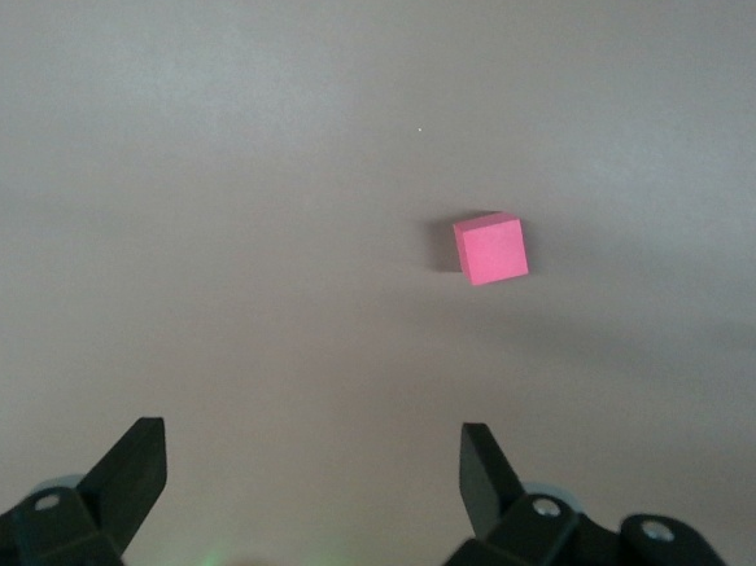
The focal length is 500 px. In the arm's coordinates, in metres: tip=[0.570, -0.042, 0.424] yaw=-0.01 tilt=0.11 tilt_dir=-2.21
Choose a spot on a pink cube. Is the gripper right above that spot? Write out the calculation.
Pink cube: pixel (489, 241)
Spot straight below the gripper: (359, 249)
Offset right in the image ≈ 0.137 m
Offset up in the image ≈ 0.016 m
Image right, in the arm's axes = (cos(yaw), sin(yaw)) = (cos(-0.01), sin(-0.01)) = (1.000, -0.010)
Image up, in the arm's axes = (-sin(yaw), cos(yaw)) = (0.010, 1.000)
Move = offset right × image right + offset up × image up = 0.137 × (1.000, -0.010) + 0.016 × (0.010, 1.000) = (0.137, 0.015) m
Goal = tip + move = (0.570, -0.042) + (0.137, 0.015) = (0.707, -0.027) m
Distance to move = √(0.137² + 0.015²) = 0.138 m
Lined up (within 0.02 m)? 0.138 ≥ 0.02, so no
